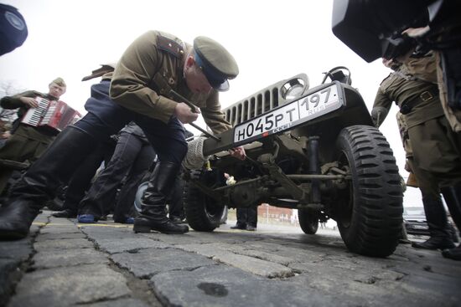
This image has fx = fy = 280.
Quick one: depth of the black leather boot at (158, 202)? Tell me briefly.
I'd say 152 centimetres.

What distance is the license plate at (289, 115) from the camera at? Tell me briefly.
Around 125 centimetres.

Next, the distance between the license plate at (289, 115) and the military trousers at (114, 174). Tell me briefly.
About 147 centimetres apart.

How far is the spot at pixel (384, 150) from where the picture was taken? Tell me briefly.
I'd say 118 centimetres.

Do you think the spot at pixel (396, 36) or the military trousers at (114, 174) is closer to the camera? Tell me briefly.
The spot at pixel (396, 36) is nearer the lens.

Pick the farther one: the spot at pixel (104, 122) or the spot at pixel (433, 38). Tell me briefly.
Probably the spot at pixel (104, 122).

